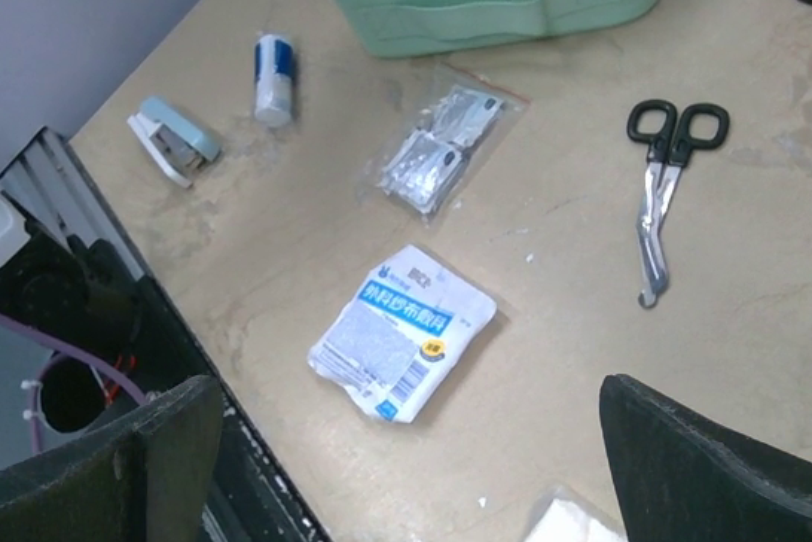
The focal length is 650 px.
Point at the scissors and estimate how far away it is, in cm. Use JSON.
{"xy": [674, 145], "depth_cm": 42.6}
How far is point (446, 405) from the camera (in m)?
0.436
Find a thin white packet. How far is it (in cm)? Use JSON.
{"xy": [415, 316], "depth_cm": 44.5}
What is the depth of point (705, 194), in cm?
41.1
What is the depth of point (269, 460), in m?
0.474
